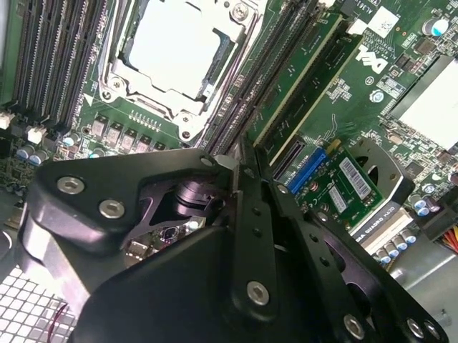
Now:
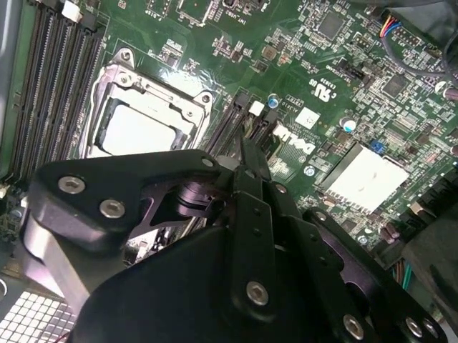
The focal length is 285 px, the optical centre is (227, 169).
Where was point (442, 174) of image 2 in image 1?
out of view
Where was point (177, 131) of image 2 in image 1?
[223, 38]
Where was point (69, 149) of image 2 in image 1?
[86, 69]
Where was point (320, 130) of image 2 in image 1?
[397, 39]
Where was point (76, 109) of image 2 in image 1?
[97, 10]
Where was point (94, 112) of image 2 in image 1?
[119, 15]
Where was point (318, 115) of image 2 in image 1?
[396, 17]
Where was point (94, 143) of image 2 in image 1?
[117, 57]
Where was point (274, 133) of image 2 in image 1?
[349, 32]
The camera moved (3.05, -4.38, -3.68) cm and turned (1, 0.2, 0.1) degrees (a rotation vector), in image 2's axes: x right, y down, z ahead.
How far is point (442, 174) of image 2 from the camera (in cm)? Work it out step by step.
Match in image 1: out of view, so can't triangulate
Depth ≈ 21.3 cm
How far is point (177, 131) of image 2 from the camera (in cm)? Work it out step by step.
Match in image 1: (223, 38)
Lens distortion: small
With the camera's turn undone = (223, 38) rotated by (-1, -0.2, -0.1) degrees = (222, 44)
Shift in y = 44 - 131 = -87 px
Pixels from centre = 44 - 169 = -125 px
Depth = (focal length · move down - pixels from centre · move ahead) / shift = (285 · (-4.38) - (-125) · (-3.68)) / (-87) = (-1248.3 - 460) / (-87) = -1708.3 / (-87) = 19.6 cm
